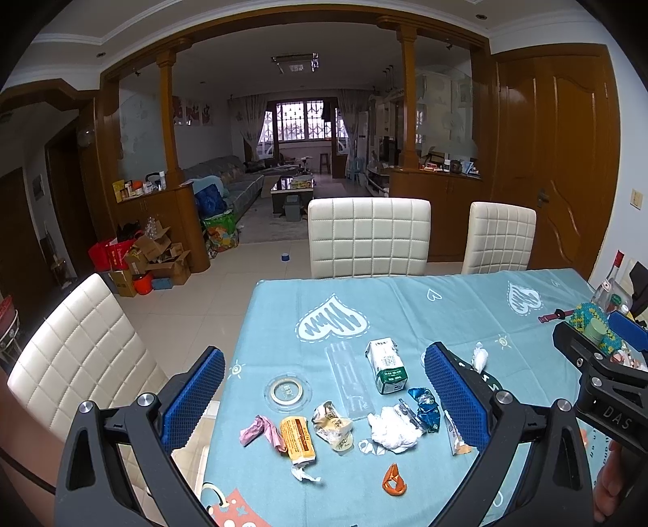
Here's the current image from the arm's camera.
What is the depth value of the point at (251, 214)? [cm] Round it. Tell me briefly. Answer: The point at (251, 214) lies at roughly 356 cm from the camera.
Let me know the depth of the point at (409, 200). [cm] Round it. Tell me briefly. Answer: The point at (409, 200) appears at a camera distance of 73 cm.
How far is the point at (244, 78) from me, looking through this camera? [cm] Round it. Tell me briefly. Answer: The point at (244, 78) sits 327 cm from the camera.
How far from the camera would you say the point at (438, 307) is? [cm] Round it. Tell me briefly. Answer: In camera coordinates, the point at (438, 307) has a depth of 59 cm.
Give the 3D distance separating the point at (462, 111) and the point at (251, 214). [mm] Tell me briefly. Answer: The distance from the point at (462, 111) to the point at (251, 214) is 3100 mm.
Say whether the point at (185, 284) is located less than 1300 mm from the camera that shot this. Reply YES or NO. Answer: NO
